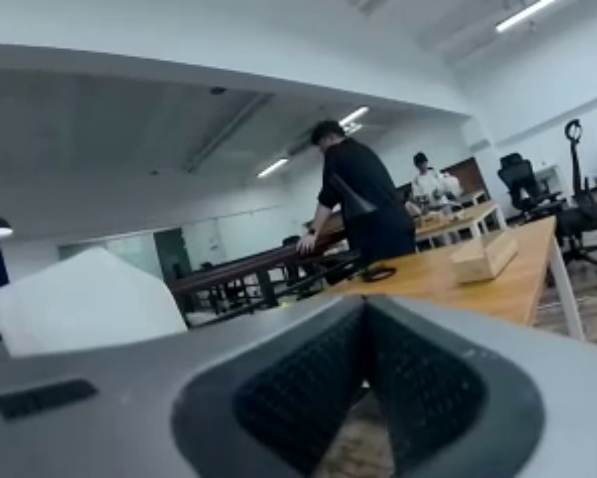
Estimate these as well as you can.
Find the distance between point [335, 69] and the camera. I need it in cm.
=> 241.9 cm.
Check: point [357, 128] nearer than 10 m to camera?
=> Yes.
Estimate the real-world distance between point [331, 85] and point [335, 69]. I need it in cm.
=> 22.9 cm.
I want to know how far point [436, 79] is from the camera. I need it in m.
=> 3.897 m.
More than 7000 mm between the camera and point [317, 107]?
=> No.
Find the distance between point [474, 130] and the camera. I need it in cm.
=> 466.4 cm.
